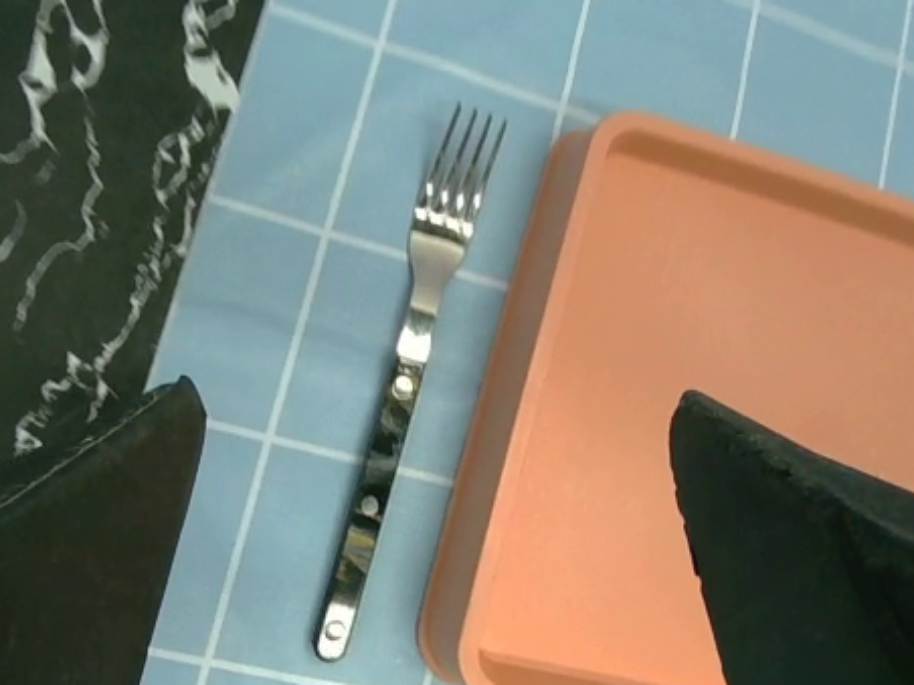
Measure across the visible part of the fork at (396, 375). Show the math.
Actual size ≈ 21.7 cm
Opposite edges: (313, 648), (477, 113)
Size in the image = √((477 - 313)² + (648 - 113)²) = 560 px
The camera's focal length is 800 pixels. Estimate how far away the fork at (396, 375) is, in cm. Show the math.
Depth = focal length × actual size / size in the image = 800 × 21.7 / 560 = 31.0 cm
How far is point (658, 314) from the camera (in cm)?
32.3
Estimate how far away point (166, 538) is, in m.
0.134
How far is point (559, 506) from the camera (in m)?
0.304
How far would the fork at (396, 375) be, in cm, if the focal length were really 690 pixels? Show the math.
Depth = focal length × actual size / size in the image = 690 × 21.7 / 560 = 26.7 cm
